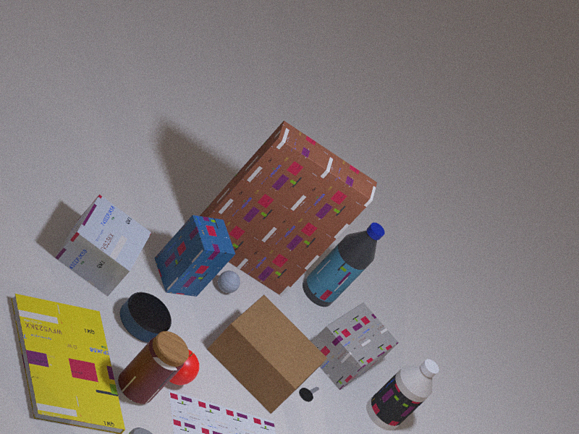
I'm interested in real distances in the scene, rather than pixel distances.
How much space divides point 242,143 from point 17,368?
878mm

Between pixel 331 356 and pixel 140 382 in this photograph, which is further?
pixel 331 356

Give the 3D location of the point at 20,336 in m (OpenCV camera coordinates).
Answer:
(-0.431, 0.192, 4.118)

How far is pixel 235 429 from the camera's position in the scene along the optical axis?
168.53 inches

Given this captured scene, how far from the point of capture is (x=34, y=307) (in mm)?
4164

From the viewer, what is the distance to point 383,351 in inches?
177.95

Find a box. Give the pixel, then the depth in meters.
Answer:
(353, 345), 4.482 meters

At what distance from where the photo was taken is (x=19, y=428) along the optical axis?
3995 mm

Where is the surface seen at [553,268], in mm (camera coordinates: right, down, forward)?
(526, 103, 5120)

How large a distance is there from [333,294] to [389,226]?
0.338 meters

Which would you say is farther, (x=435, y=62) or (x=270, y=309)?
(x=435, y=62)

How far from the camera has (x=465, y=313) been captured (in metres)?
4.855

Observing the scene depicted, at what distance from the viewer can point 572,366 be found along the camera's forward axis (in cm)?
494.7

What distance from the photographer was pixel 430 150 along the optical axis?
5130 mm

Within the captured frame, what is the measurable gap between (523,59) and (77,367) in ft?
5.767

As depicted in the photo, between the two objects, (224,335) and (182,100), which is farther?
(182,100)

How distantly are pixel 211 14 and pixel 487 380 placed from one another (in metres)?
0.899

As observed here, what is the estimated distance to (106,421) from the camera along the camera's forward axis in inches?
161.20
